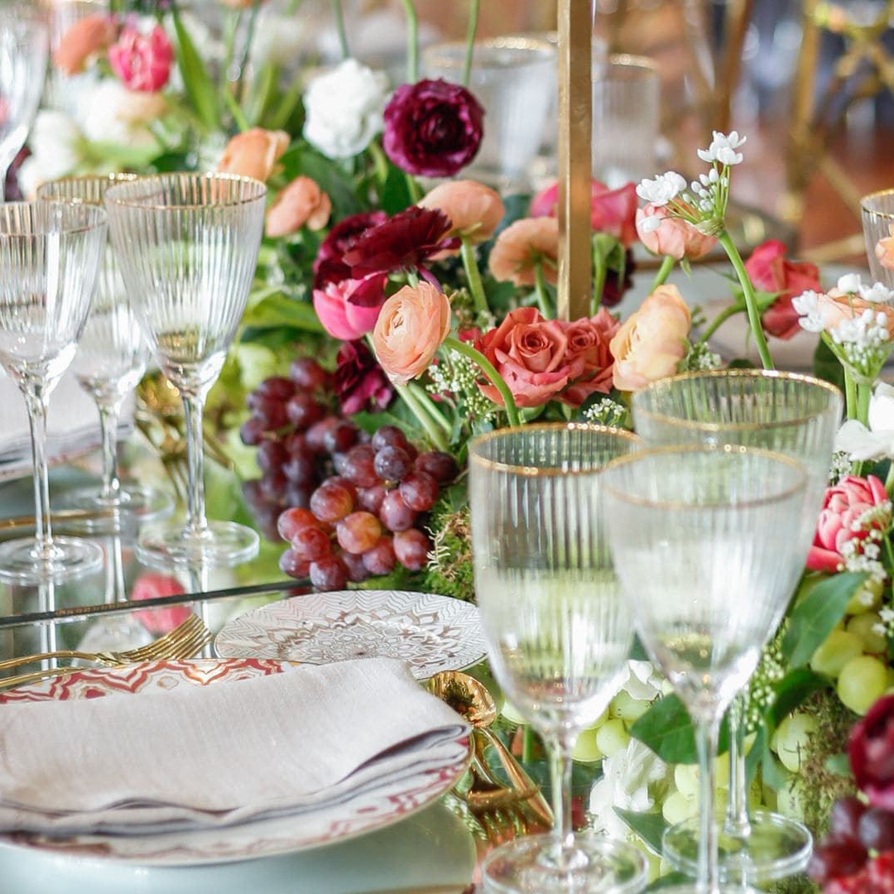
the wine glass base near (748,853) measured length (meters):
0.07
the clear drinking glass near (802,441) width estimate (meters):
0.08
the clear drinking glass near (802,441) longest visible dimension (meters):
0.23
depth reading for the clear drinking glass near (802,441) (meters):
1.16
